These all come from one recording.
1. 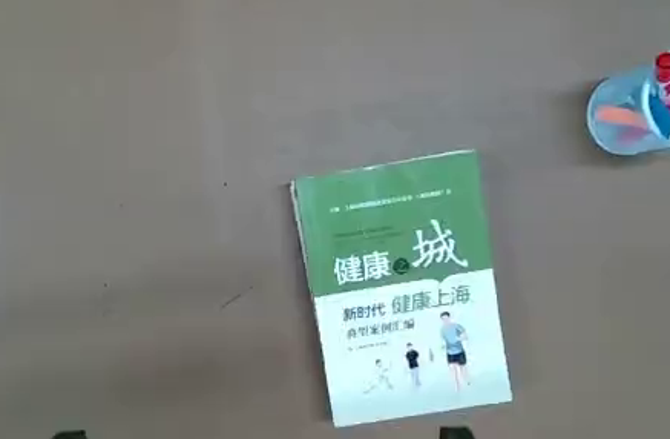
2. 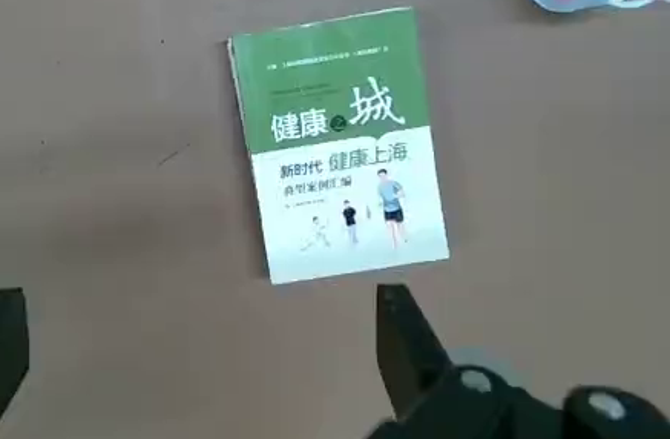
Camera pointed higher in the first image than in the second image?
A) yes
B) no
A)

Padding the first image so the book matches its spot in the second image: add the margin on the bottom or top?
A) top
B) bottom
B)

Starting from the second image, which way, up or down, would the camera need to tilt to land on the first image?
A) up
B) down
A)

